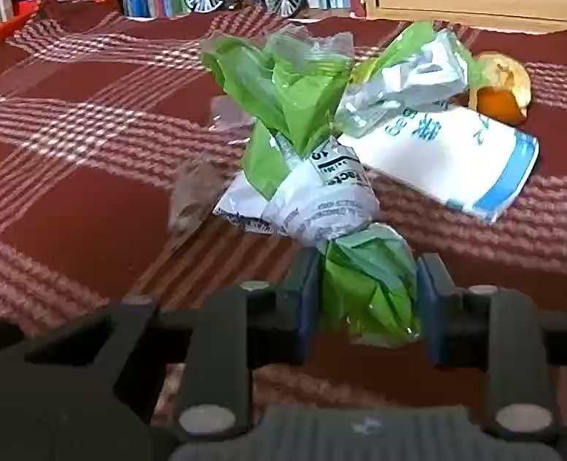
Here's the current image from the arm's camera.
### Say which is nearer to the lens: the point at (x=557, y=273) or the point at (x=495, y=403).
the point at (x=495, y=403)

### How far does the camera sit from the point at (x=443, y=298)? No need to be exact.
about 97mm

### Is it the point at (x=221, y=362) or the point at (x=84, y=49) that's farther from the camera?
the point at (x=84, y=49)

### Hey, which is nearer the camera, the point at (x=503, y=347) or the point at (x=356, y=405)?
the point at (x=503, y=347)

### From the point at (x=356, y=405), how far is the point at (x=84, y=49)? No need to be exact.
about 527mm

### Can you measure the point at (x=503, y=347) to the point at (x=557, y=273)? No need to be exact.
about 168mm

